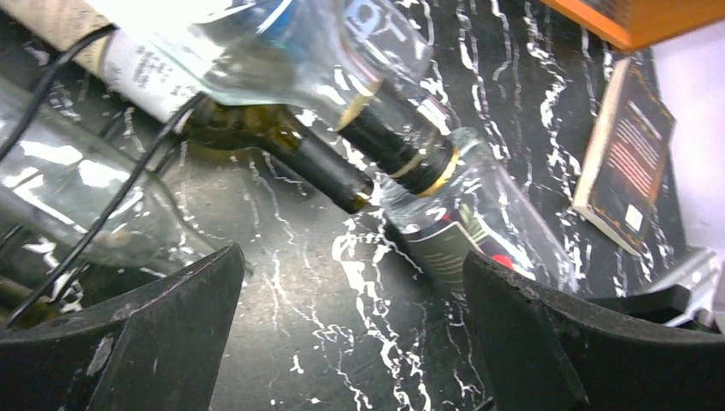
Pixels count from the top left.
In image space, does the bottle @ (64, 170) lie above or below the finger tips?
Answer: above
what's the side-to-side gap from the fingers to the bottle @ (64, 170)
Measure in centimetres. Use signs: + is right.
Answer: -13.6
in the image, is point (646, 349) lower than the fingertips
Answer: yes
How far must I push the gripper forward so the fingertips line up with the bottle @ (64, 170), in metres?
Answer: 0.043
